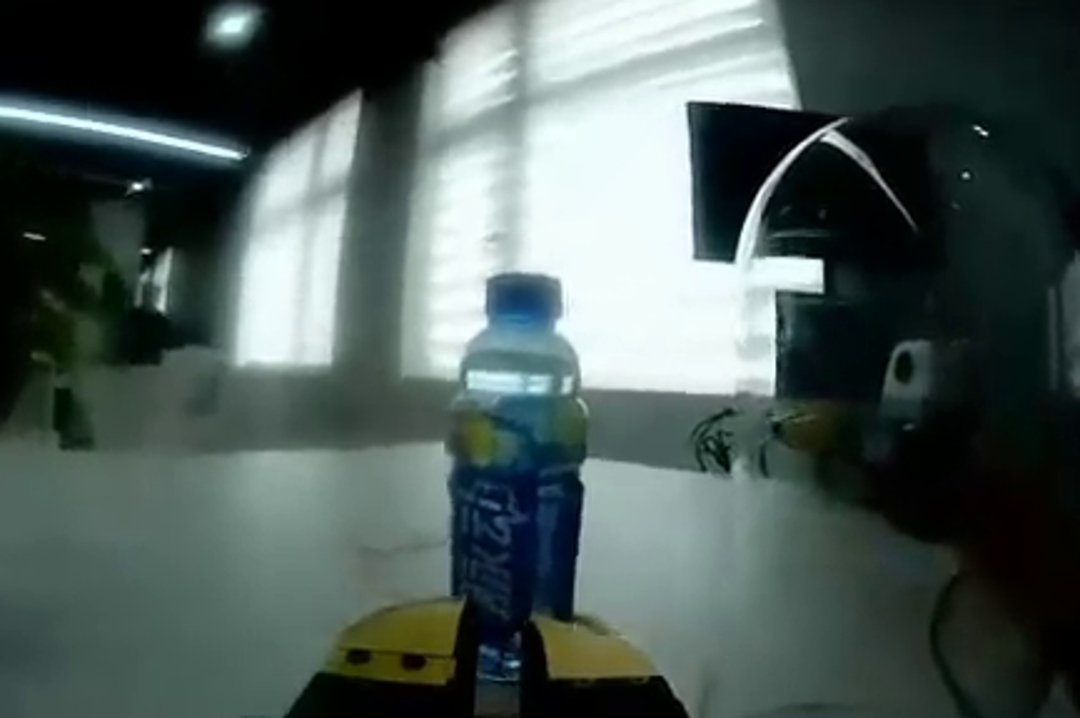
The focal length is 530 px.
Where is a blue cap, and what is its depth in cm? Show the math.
Location: (517, 295)
Endpoints: (486, 293), (558, 299)
Span in the image = sqrt((558 - 486)**2 + (299 - 293)**2) = 72 px
True span ~ 3.8 cm
Depth = focal length * true span / span in the image = 530 * 3.8 / 72 = 28.0 cm
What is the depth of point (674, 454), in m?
1.609
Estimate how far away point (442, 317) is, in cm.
238.7
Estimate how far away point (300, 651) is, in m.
0.285
